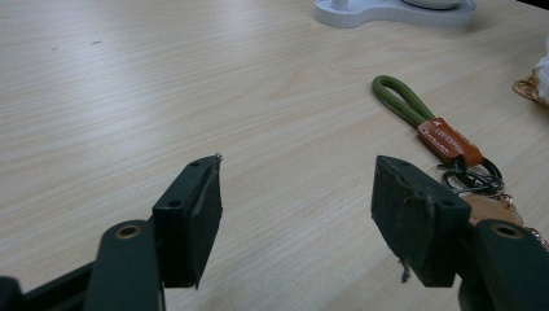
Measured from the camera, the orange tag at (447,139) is 18.0 cm away.
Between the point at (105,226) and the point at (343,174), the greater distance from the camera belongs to the point at (343,174).
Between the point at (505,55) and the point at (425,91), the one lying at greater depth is the point at (505,55).
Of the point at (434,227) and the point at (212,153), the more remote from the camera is the point at (212,153).
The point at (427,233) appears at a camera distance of 6.9 cm.
